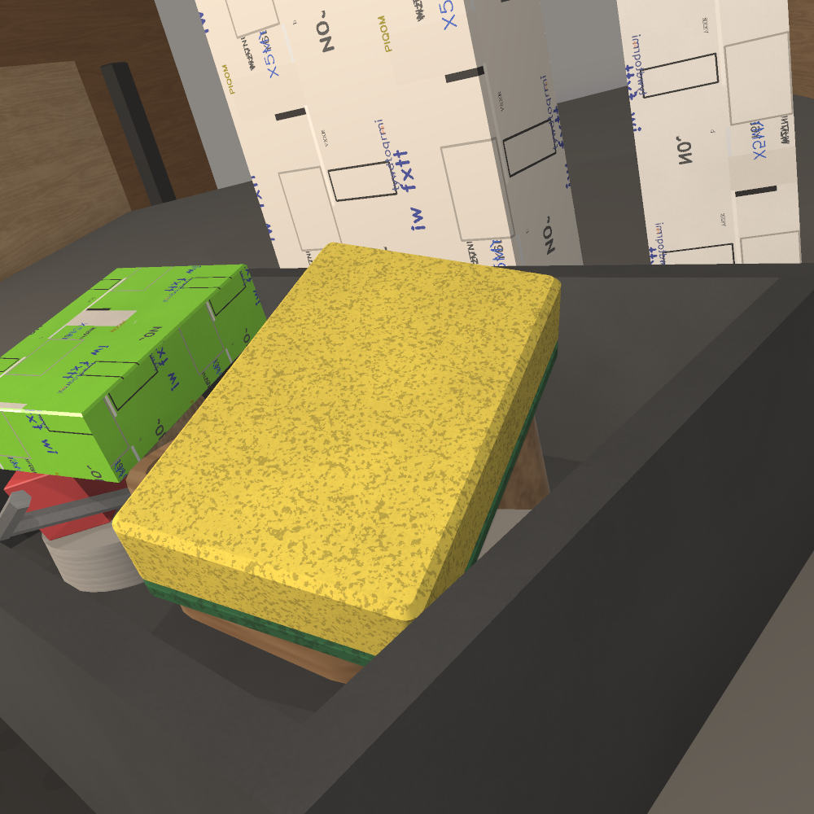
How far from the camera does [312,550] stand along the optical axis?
16.4cm

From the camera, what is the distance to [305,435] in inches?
7.38

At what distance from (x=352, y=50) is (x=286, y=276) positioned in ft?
0.355

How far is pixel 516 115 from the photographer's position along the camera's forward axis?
14.30 inches

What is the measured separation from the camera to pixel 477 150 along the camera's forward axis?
1.172 ft

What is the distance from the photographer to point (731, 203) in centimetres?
33.1

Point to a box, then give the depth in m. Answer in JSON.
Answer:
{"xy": [121, 368], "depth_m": 0.271}

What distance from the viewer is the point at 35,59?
395.6 cm

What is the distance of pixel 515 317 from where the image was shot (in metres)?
0.210

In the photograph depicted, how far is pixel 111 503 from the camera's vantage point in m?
0.293

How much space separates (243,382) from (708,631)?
0.406 ft

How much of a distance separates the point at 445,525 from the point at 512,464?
4.7 cm

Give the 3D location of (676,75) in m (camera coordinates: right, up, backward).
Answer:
(0.105, 0.129, -0.317)

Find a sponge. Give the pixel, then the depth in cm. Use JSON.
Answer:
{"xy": [350, 450], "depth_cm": 18.3}

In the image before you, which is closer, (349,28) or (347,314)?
(347,314)

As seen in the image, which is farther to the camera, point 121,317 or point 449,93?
point 449,93

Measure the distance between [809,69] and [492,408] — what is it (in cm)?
95.8

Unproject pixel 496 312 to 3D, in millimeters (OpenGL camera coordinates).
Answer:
(23, 25, -212)
